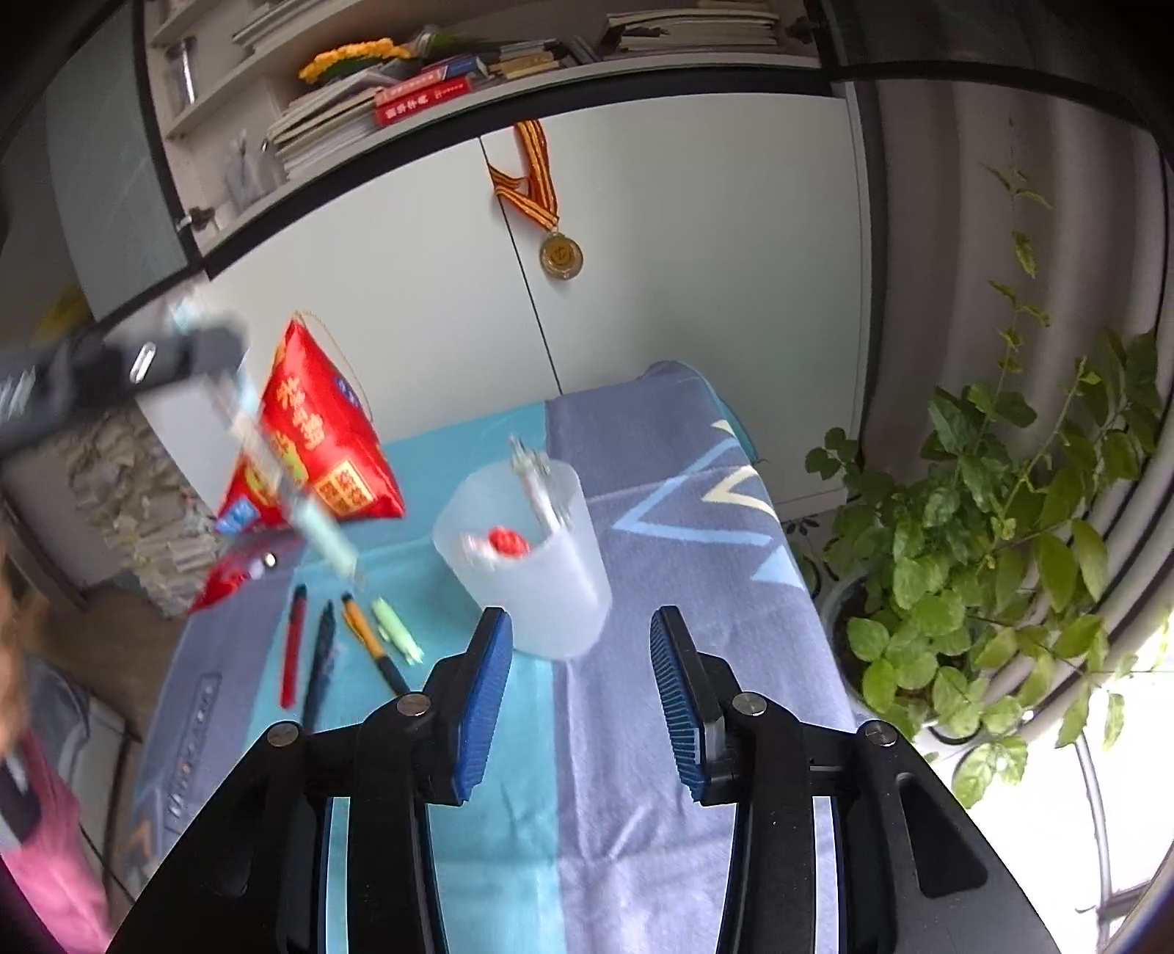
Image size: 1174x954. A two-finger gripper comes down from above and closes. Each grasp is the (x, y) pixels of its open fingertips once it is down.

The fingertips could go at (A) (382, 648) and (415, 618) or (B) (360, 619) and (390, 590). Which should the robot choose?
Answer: A

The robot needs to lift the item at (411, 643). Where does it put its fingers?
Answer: [[378, 649], [416, 614]]

